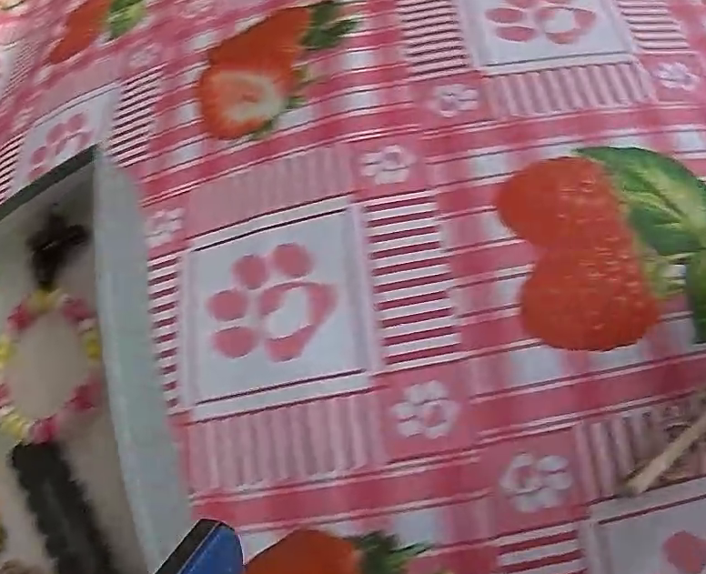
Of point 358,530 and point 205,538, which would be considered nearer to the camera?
point 205,538

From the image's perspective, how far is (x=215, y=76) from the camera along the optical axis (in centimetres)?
26.3

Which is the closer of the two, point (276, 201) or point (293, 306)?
point (293, 306)

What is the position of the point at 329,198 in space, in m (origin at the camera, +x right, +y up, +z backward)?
(-0.009, 0.034, -0.213)

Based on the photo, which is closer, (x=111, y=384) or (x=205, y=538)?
(x=205, y=538)

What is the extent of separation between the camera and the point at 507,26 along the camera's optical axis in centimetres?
23.3

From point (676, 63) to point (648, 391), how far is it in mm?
153

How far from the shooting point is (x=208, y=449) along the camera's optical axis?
0.613 ft

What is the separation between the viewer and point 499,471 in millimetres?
160

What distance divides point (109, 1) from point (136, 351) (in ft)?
0.944

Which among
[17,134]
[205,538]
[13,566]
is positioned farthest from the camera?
[17,134]

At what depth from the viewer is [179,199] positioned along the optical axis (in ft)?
0.772

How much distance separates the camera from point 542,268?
0.598 feet

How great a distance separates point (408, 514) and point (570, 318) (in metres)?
0.082

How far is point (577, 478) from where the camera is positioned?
6.02 inches

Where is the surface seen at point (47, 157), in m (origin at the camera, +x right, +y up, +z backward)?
(-0.175, 0.076, -0.279)

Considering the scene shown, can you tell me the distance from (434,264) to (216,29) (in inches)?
7.56

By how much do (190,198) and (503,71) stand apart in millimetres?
142

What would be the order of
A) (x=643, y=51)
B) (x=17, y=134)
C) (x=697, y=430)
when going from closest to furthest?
(x=697, y=430) → (x=643, y=51) → (x=17, y=134)

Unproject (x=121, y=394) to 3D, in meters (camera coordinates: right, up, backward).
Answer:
(-0.075, -0.031, -0.165)

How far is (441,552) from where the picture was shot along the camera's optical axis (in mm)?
155

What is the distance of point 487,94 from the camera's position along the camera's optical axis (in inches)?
8.59

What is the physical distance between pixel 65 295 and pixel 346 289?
12.6 centimetres
